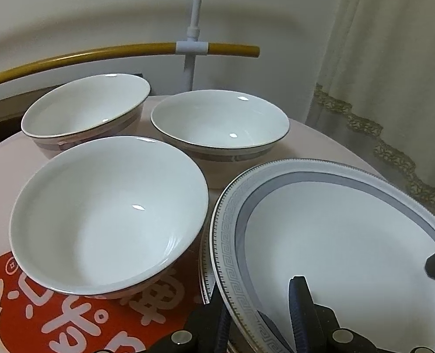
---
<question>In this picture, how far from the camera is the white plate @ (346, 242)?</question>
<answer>The white plate @ (346, 242) sits about 16.7 cm away.</answer>
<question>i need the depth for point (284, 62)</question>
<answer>About 136.8 cm.</answer>
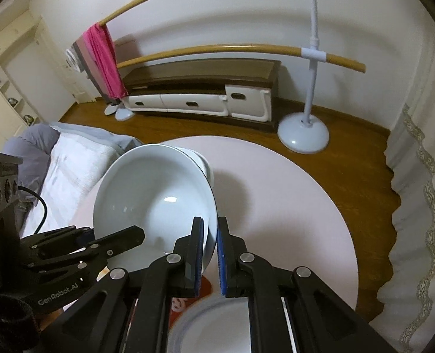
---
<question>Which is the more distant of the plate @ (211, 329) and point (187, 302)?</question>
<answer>That would be point (187, 302).</answer>
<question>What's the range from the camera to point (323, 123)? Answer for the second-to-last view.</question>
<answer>Depth: 124.0 cm.</answer>
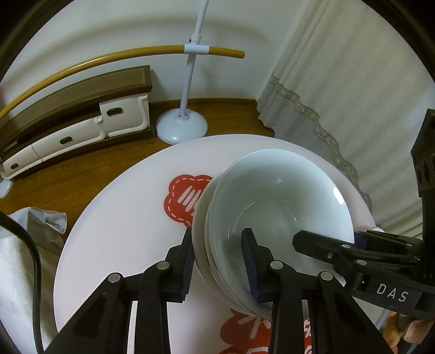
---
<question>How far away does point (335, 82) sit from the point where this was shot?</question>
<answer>I'd estimate 61.2 cm.</answer>
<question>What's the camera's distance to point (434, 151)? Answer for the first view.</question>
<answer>Approximately 67.1 cm.</answer>
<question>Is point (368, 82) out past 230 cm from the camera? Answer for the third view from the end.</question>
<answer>nope</answer>
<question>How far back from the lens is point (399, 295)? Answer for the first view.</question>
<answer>I'd say 14.1 cm.</answer>
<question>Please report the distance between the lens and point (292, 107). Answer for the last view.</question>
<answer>I'd estimate 97.1 cm.</answer>
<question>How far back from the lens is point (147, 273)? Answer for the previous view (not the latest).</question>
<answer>Maybe 6.6 cm.</answer>
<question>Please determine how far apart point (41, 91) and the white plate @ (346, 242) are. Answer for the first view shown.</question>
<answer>Approximately 142.3 cm.</answer>
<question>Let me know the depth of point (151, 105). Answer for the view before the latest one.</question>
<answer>Looks like 136.0 cm.</answer>
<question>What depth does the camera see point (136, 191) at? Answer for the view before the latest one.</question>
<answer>Roughly 16.1 cm.</answer>
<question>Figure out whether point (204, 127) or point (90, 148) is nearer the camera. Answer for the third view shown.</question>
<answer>It looks like point (90, 148) is nearer.</answer>
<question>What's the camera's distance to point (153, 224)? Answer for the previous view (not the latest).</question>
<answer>Roughly 16.2 cm.</answer>
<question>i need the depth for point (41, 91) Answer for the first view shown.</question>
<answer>Around 109.4 cm.</answer>
